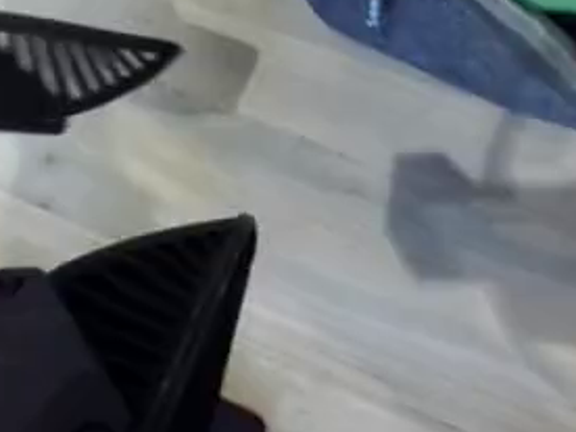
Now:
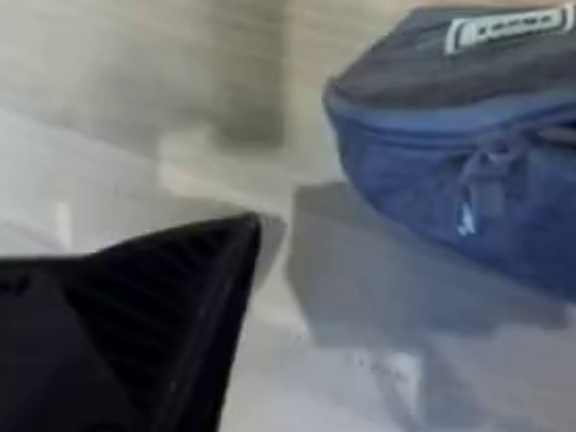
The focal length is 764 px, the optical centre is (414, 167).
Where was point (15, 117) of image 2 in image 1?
out of view
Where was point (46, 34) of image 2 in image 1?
out of view
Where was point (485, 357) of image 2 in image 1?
[404, 138]
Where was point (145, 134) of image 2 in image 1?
out of view
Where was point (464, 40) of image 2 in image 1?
out of view
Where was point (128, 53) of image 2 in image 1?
out of view
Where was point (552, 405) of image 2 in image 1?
[450, 172]
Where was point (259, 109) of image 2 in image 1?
out of view
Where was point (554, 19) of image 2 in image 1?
out of view
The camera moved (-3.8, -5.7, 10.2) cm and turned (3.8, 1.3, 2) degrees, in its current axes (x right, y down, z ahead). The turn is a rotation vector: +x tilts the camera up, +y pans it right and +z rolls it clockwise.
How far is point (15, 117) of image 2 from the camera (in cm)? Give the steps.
Same point in image 1: out of view, so can't triangulate
Depth: about 31.4 cm
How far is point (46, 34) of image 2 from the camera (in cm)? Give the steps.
Same point in image 1: out of view, so can't triangulate
Depth: about 30.8 cm
